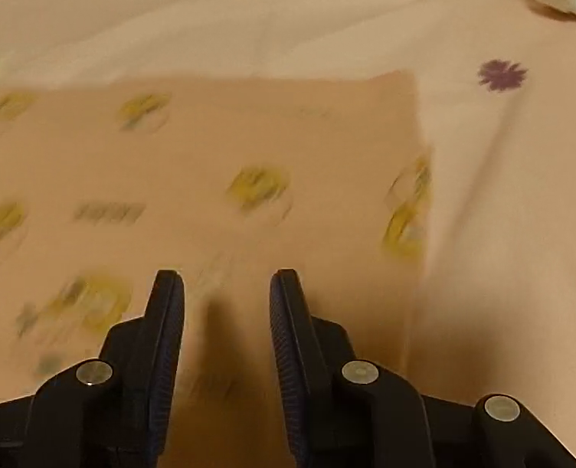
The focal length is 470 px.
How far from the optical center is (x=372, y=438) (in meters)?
0.071

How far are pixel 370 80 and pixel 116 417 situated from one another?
0.185 m

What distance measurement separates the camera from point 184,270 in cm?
17.3

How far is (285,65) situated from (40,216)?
0.144 metres

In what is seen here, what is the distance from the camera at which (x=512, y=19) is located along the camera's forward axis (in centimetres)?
22.8

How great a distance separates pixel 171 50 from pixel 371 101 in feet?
0.415

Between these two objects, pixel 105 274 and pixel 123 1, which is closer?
pixel 105 274

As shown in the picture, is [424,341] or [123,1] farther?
[123,1]

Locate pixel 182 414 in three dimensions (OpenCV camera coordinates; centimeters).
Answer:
(-3.3, 6.0, 14.5)

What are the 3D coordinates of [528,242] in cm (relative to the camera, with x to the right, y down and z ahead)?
(9.3, 0.6, 16.6)

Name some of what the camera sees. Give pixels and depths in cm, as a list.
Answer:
- garment (118, 191): 20.1 cm

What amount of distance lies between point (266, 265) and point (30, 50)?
251mm

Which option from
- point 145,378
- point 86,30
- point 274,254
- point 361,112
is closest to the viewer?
point 145,378

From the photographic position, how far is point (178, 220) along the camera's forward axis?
189 mm

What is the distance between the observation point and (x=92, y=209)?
0.647 ft

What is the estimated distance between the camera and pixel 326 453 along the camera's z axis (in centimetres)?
7.4

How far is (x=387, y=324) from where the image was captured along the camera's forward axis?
0.153m

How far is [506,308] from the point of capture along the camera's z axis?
15.6cm
